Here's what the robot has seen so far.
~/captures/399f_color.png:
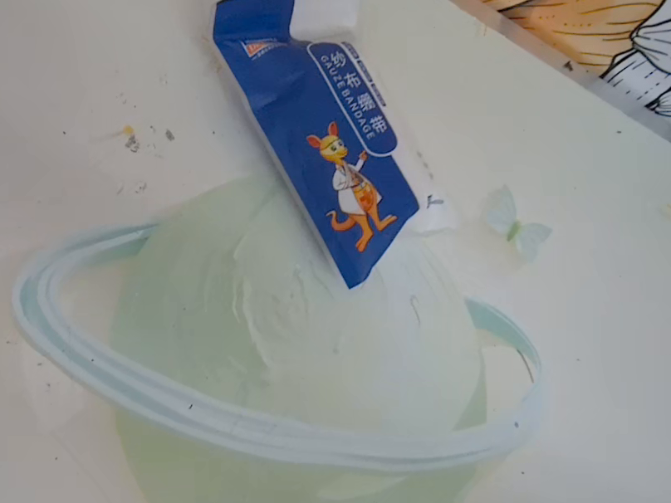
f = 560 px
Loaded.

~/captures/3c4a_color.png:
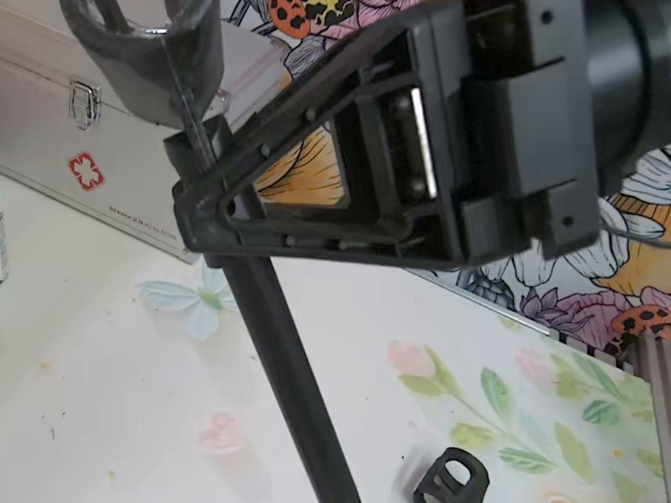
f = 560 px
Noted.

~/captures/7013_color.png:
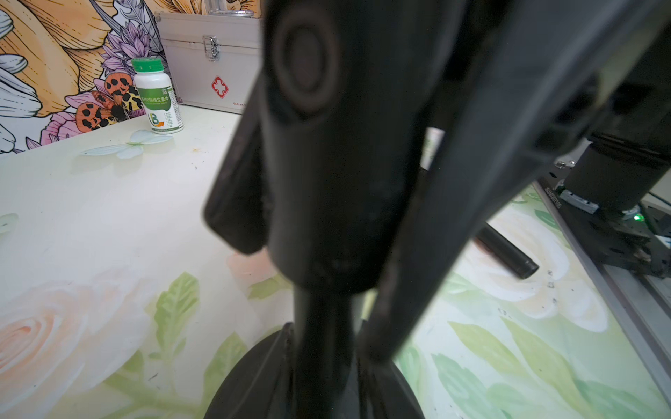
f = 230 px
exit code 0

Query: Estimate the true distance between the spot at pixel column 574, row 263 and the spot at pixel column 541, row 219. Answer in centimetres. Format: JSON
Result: {"answer_cm": 6}
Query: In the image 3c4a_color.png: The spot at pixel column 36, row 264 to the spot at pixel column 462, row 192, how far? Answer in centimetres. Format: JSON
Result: {"answer_cm": 43}
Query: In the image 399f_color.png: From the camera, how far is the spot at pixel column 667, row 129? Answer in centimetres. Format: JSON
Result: {"answer_cm": 49}
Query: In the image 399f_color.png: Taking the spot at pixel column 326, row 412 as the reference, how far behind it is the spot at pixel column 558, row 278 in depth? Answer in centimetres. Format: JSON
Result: {"answer_cm": 10}
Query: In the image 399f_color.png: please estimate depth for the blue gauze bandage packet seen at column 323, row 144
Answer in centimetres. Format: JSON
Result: {"answer_cm": 29}
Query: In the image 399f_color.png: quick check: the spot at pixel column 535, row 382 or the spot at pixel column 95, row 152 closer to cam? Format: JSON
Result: {"answer": "spot at pixel column 95, row 152"}
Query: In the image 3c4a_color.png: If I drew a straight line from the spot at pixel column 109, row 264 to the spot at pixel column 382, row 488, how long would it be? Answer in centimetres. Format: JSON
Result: {"answer_cm": 30}
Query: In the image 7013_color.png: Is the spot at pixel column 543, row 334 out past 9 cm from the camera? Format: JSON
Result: {"answer": true}
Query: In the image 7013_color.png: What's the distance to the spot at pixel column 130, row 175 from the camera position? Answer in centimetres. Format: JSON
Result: {"answer_cm": 31}
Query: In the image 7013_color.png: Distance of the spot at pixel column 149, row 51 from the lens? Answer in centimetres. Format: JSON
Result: {"answer_cm": 51}
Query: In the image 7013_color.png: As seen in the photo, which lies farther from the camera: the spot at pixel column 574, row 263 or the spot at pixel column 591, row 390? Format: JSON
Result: {"answer": "spot at pixel column 574, row 263"}
